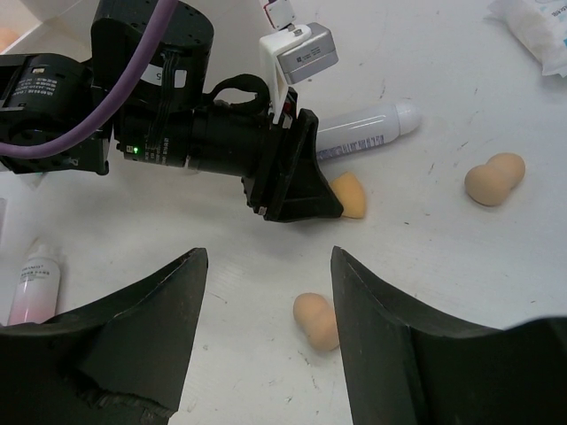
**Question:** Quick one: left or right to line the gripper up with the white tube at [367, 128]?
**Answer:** Right

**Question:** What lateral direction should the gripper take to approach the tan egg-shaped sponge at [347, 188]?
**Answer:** Right

